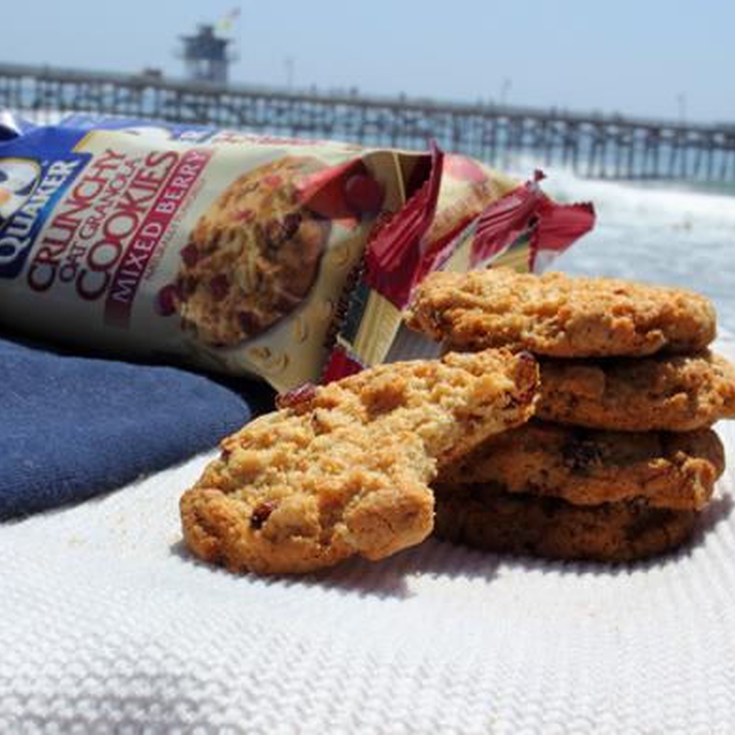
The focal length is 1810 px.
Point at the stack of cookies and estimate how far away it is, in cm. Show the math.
Location: (588, 413)
Opposite edges: (521, 274), (649, 553)
Size in the image = √((649 - 521)² + (553 - 274)²) = 307 px
Real size ≈ 5.5 cm
Depth = focal length × real size / size in the image = 1810 × 5.5 / 307 = 32.4 cm
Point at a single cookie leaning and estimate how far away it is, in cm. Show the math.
Location: (349, 464)
Opposite edges: (187, 543), (534, 366)
Size in the image = √((534 - 187)² + (543 - 366)²) = 390 px
Real size ≈ 6.6 cm
Depth = focal length × real size / size in the image = 1810 × 6.6 / 390 = 30.6 cm
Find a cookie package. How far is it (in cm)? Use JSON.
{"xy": [185, 240], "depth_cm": 44.5}
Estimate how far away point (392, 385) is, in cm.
31.9
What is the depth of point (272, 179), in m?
0.445
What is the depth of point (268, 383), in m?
0.428
